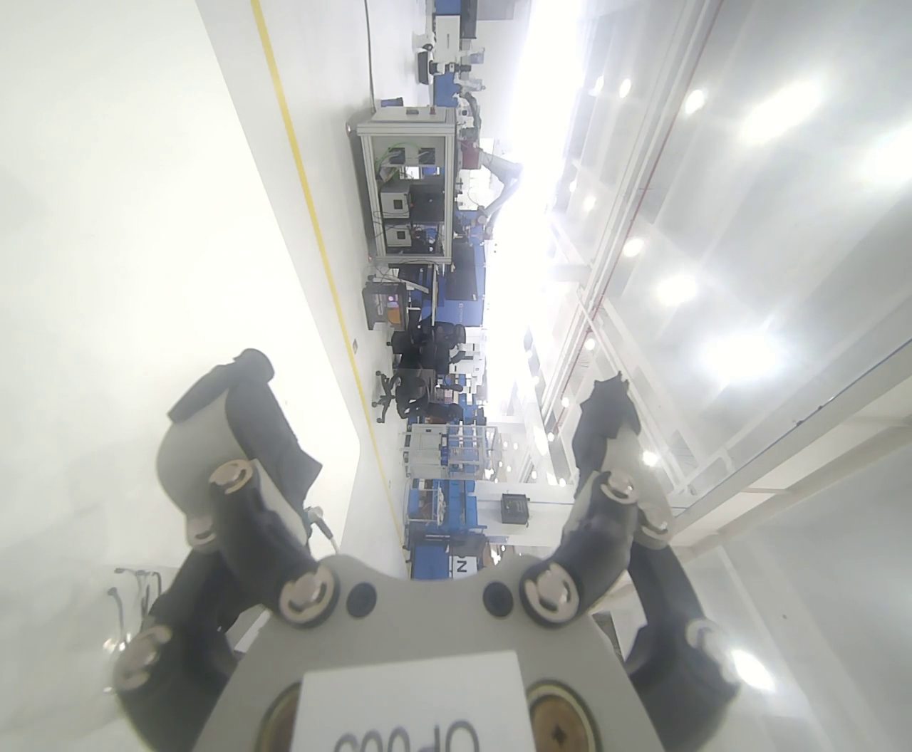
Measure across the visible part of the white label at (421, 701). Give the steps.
Actual size ≈ 3.8 cm
Edge pixels: (299, 701), (526, 701)
Apparent size = 526 - 299 = 227 px
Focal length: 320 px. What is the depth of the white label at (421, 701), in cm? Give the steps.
Depth = focal length × actual size / apparent size = 320 × 3.8 / 227 = 5.4 cm
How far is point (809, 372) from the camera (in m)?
2.666
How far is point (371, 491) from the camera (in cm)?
382.3
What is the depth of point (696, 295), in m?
4.112
